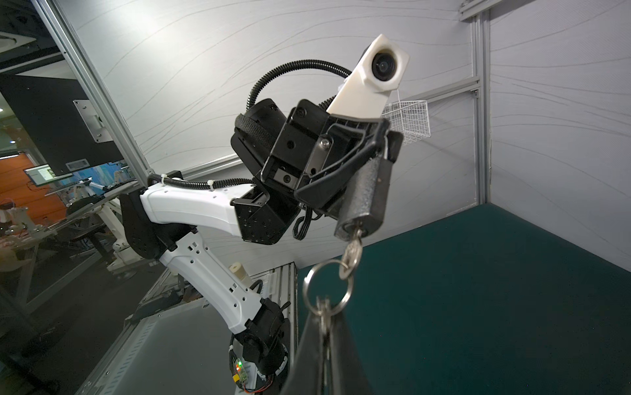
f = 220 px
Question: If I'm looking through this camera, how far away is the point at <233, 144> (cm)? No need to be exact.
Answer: 27 cm

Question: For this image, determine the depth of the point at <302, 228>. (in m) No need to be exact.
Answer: 0.21 m

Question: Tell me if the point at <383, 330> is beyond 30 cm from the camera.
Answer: Yes

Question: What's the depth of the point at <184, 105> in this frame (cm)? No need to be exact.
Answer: 60 cm

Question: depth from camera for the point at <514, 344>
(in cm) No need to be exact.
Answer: 41 cm

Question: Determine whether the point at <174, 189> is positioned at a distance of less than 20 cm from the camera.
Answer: No

